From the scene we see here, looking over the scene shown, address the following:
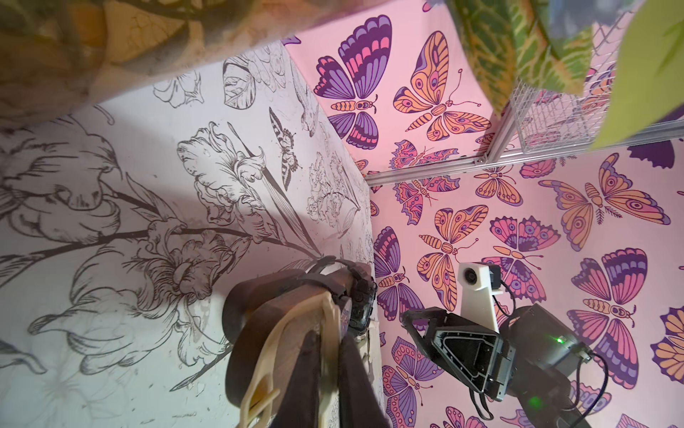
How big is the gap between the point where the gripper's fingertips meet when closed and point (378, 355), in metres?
0.708

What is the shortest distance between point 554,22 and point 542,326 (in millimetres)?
366

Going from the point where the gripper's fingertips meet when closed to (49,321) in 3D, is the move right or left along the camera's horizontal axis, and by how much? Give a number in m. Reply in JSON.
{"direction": "left", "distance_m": 0.123}

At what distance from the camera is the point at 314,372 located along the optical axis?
69 mm

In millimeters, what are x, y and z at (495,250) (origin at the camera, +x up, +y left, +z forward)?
(-117, -503, 729)

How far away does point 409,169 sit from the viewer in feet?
2.821

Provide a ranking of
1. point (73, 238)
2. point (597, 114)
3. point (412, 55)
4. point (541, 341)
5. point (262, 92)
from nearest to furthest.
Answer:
1. point (73, 238)
2. point (262, 92)
3. point (541, 341)
4. point (412, 55)
5. point (597, 114)

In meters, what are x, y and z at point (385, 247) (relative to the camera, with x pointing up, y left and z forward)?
(-0.125, -0.197, 0.859)

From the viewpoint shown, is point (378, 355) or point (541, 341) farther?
point (378, 355)

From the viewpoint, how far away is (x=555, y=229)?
0.686 metres

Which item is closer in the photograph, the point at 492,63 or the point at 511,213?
the point at 492,63

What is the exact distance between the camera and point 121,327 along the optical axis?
12.9 centimetres

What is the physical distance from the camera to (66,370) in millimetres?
107

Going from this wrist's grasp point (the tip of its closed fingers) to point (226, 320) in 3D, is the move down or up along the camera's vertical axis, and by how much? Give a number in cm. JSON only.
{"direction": "down", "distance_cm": 2.9}

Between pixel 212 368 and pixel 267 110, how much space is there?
0.249 meters

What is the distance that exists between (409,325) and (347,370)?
0.920 ft

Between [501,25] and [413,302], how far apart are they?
2.684 ft

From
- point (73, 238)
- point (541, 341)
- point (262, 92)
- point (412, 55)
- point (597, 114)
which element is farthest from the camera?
point (597, 114)

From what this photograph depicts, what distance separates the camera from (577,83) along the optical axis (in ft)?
0.351

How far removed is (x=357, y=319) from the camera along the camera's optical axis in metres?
0.225

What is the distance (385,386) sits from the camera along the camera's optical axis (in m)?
0.759

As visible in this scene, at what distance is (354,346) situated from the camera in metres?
0.084

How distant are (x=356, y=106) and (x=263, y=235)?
1.311ft

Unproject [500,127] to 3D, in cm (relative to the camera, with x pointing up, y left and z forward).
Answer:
(19.9, -43.9, 61.9)

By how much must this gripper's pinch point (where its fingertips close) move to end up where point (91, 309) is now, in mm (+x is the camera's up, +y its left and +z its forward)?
(5, 118, 22)

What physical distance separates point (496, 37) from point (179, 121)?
191 mm

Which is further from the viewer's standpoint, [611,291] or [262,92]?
[611,291]
